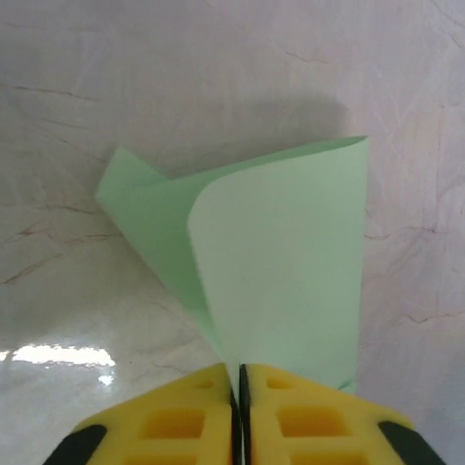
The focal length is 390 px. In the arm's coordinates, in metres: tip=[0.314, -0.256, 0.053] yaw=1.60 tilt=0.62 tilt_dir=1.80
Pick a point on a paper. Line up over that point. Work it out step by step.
Paper: pixel (255, 240)
Spot straight below the gripper: (175, 321)
Gap right in the image ≈ 0.025 m
Gap up in the image ≈ 0.023 m
Image right, in the arm's axes = (cos(yaw), sin(yaw)) = (cos(1.60), sin(1.60)) = (-0.029, 1.000)
Image up, in the arm's axes = (-sin(yaw), cos(yaw)) = (-1.000, -0.029)
Move = gap right × image right + gap up × image up = 0.025 × (-0.029, 1.000) + 0.023 × (-1.000, -0.029) = (-0.024, 0.024) m
Goal = tip + move = (0.314, -0.256) + (-0.024, 0.024) = (0.290, -0.232) m
Length of the move = √((-0.024)² + 0.024²) = 0.034 m
Lined up to begin with (within 0.02 m)? 0.034 ≥ 0.02, so no
